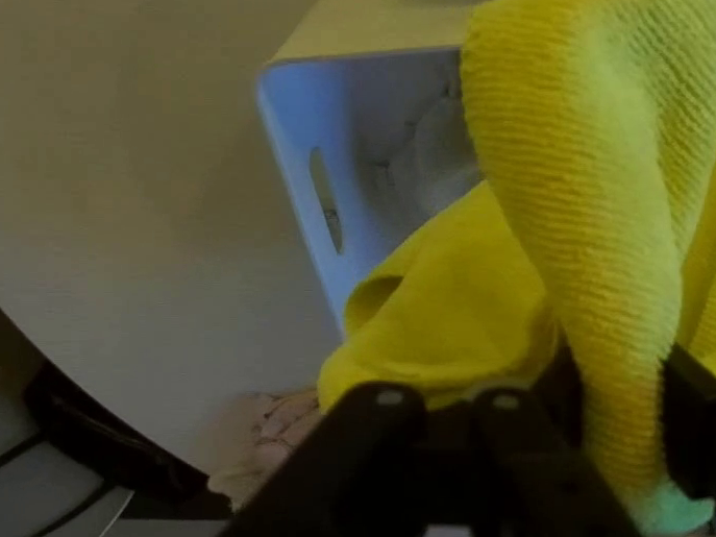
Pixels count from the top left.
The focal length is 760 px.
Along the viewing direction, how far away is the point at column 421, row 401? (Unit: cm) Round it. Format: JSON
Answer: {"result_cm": 12}
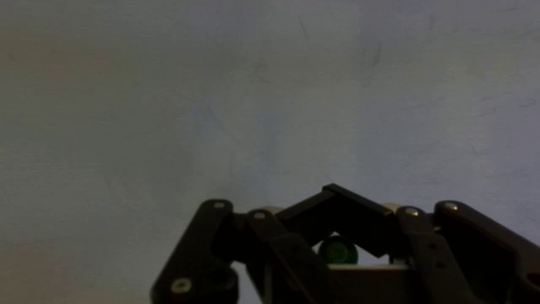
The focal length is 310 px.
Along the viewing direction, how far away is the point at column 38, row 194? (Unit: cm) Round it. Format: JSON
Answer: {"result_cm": 22}
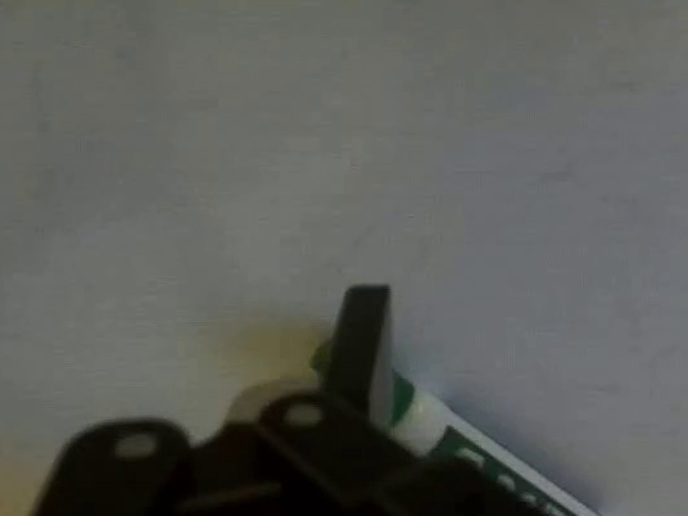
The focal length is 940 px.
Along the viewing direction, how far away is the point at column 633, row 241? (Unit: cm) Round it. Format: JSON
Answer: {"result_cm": 26}
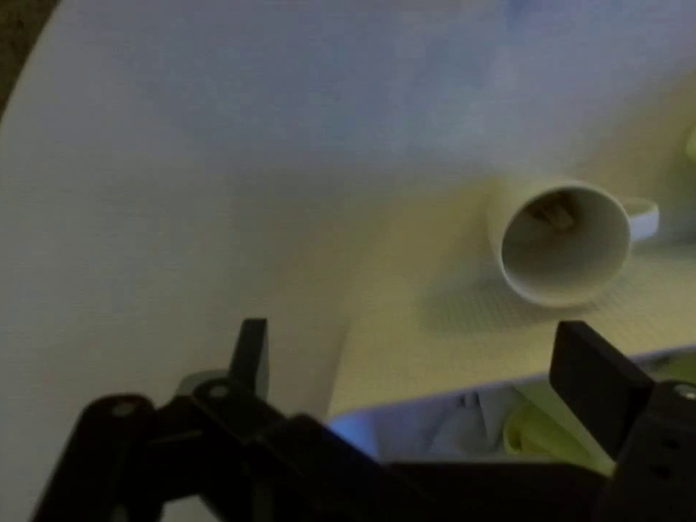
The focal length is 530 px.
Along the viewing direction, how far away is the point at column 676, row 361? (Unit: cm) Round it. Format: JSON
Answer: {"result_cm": 48}
